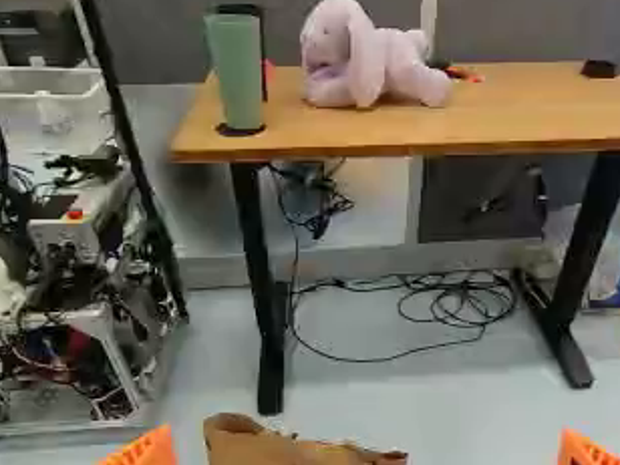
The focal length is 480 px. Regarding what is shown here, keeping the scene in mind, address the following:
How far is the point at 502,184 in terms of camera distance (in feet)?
5.13

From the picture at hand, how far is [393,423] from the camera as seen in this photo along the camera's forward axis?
115.3 cm

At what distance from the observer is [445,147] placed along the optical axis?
3.002 ft

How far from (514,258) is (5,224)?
1.49 meters

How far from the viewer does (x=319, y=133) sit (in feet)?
3.17

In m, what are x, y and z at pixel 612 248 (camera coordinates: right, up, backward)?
(0.908, -0.041, -1.380)

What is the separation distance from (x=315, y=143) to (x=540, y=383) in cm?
90.5

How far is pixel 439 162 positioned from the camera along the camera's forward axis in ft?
5.02

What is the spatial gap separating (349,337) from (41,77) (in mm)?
1002

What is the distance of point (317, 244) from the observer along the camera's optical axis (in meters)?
1.66

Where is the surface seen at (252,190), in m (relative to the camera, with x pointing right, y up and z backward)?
(-0.123, 0.084, -1.132)

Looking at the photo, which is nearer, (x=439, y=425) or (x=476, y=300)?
(x=439, y=425)

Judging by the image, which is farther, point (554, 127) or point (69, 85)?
point (69, 85)

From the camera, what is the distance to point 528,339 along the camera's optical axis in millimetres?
1403

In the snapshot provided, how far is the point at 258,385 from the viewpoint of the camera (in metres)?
1.25

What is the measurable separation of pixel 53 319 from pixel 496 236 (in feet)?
4.42

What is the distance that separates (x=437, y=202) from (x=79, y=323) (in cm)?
110.1

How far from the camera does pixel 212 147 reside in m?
0.91

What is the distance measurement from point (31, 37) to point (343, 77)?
2781mm

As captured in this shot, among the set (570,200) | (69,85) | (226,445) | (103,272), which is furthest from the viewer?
(570,200)

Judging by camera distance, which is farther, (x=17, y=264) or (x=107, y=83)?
(x=107, y=83)

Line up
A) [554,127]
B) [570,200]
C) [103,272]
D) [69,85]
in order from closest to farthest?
[554,127]
[103,272]
[69,85]
[570,200]

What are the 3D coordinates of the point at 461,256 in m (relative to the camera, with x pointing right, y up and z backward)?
(0.540, -0.086, -1.696)
